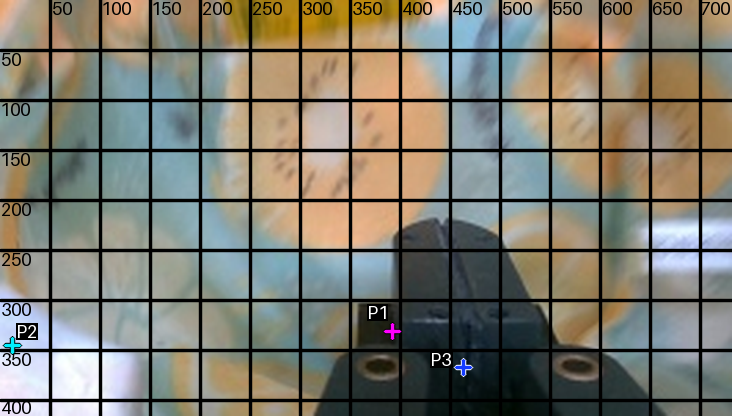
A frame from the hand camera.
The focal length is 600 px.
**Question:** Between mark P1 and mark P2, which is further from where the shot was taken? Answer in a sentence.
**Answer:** Looking at mark P2 and mark P1, the one further back is mark P2.

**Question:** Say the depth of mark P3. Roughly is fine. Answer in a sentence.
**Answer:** Judging by eye, mark P3 is 0.08 m from the camera.

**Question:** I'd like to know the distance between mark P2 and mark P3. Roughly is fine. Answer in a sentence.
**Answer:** In the real scene, mark P2 and mark P3 are separated by 0.10 m, point to point.

